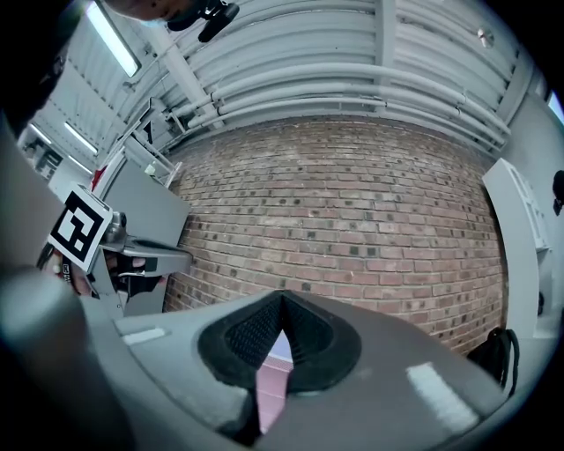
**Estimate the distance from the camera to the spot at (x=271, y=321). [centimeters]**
The depth is 8.7 centimetres.

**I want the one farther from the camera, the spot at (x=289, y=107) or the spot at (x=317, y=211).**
I'd go with the spot at (x=289, y=107).

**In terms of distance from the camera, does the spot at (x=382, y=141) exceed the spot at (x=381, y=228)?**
yes

